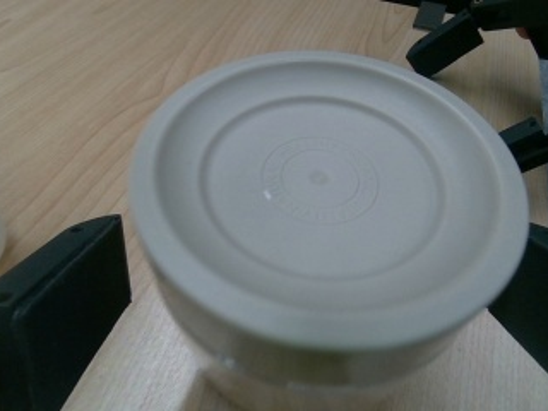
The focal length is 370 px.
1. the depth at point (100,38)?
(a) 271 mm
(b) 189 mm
(a)
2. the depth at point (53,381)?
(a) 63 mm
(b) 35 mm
(a)
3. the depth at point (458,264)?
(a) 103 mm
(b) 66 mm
(b)
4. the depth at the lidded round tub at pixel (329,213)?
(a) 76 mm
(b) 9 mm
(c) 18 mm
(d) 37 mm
(a)
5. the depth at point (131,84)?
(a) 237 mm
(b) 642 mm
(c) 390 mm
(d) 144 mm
(a)
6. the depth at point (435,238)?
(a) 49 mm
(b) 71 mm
(b)
